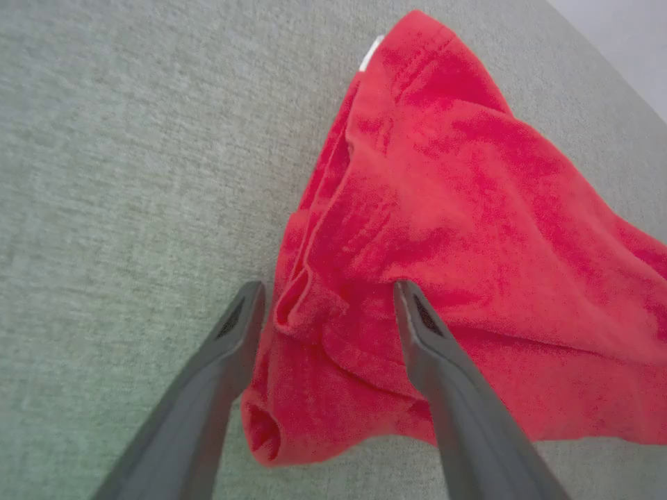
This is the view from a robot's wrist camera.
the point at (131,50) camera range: 10.6 centimeters
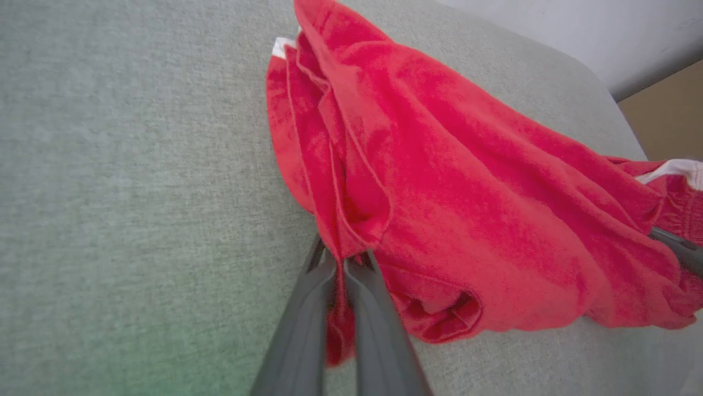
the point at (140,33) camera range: 12.1 centimeters
